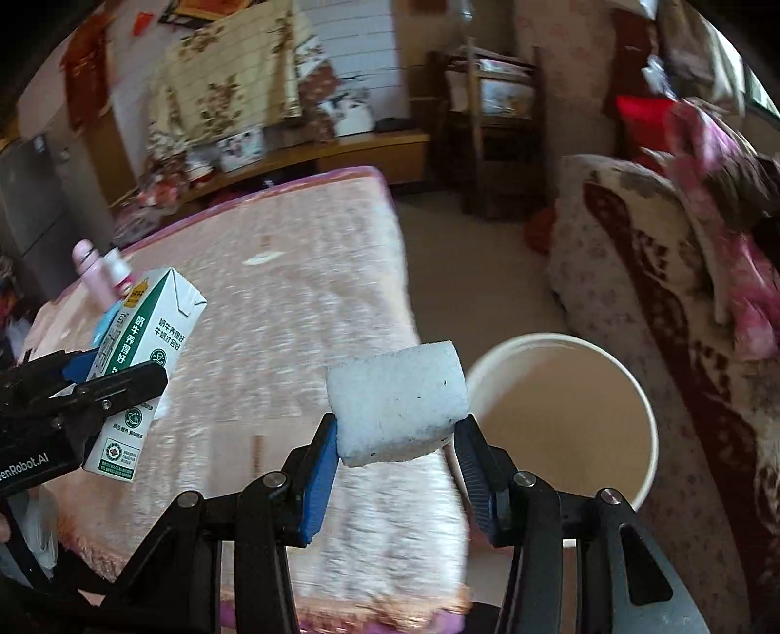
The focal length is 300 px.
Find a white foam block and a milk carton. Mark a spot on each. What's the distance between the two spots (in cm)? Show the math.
White foam block: at (396, 406), depth ≈ 10.7 cm
Milk carton: at (155, 320), depth ≈ 11.4 cm
Difference in the image plane ≈ 12.3 cm
Depth difference = 11.4 − 10.7 = 0.7 cm
Total distance = √(difference in the image plane² + depth difference²) = √(12.3² + 0.7²) = 12.3 cm
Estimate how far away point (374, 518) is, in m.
0.18
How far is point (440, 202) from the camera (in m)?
1.49
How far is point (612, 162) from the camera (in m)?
0.47
